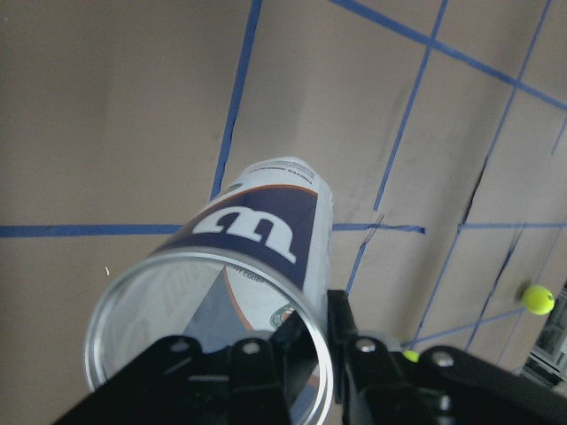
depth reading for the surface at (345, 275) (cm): 57.8
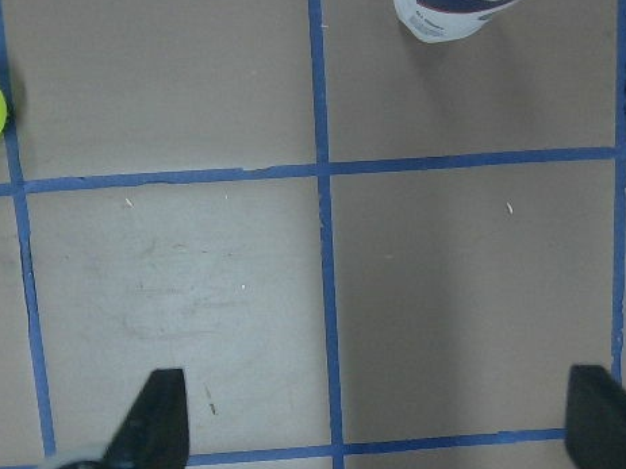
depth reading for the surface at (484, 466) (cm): 53.6
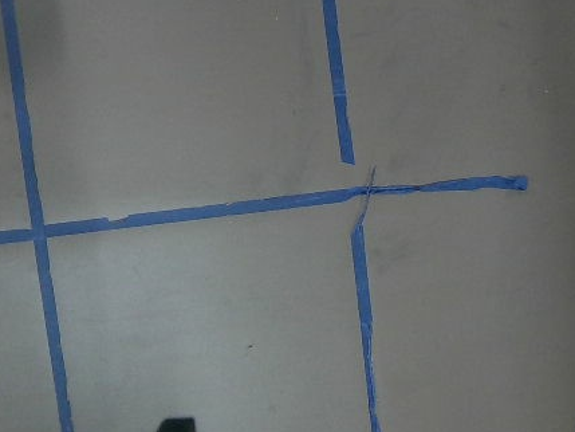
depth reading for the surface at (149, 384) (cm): 50.0
